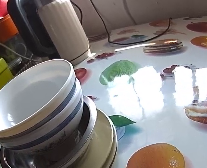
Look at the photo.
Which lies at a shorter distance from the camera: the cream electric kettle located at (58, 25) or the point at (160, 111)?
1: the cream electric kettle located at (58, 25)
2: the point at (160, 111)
2

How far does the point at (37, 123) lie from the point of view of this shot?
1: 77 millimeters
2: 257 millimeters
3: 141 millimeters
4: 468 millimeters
3

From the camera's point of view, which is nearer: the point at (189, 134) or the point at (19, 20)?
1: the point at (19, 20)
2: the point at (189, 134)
2

